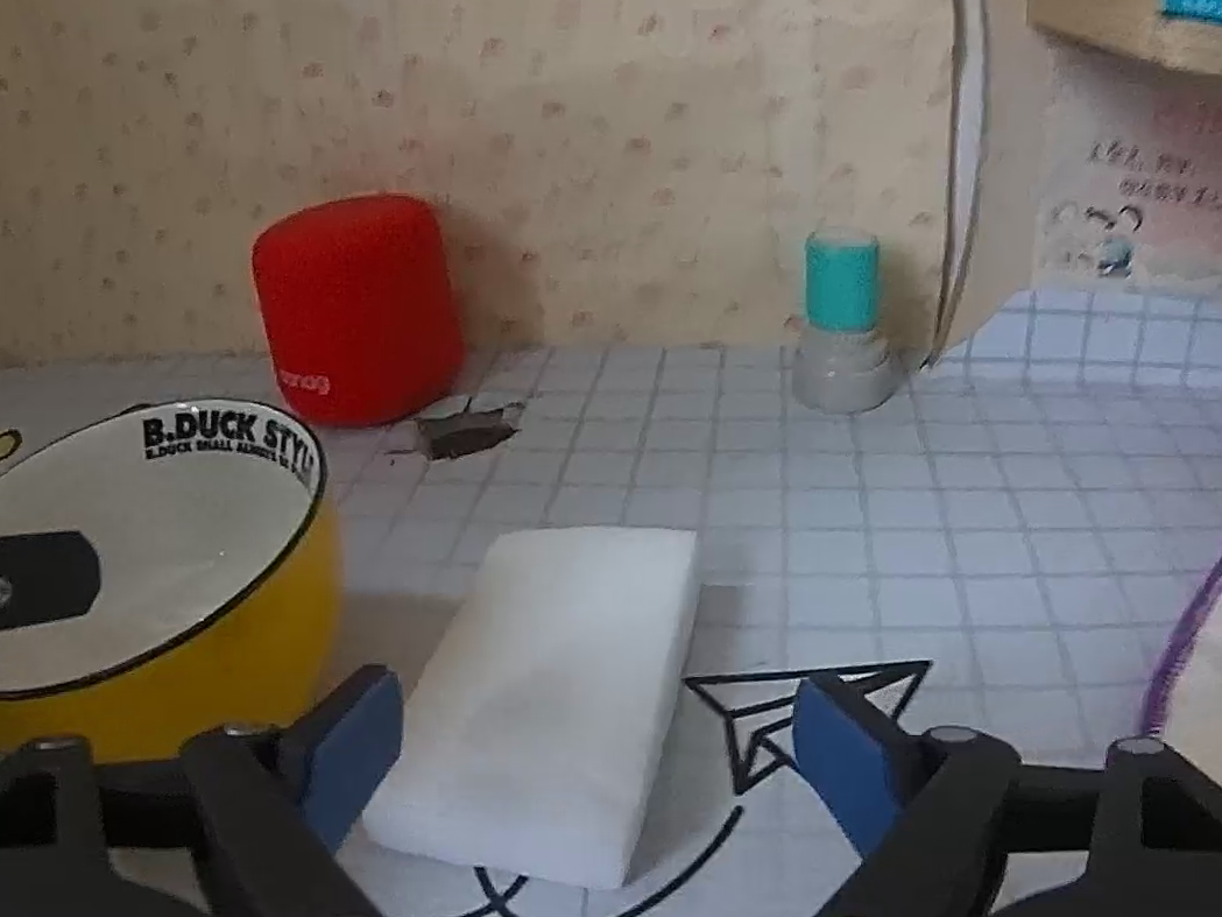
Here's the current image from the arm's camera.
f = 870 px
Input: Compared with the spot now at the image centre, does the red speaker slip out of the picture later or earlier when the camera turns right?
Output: earlier
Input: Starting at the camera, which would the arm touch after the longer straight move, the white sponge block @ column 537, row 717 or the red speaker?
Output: the red speaker
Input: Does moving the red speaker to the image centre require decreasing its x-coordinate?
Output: no
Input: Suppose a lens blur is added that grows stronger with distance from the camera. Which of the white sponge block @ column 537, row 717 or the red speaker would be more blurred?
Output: the red speaker
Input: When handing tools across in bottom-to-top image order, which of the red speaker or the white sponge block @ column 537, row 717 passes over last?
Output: the red speaker
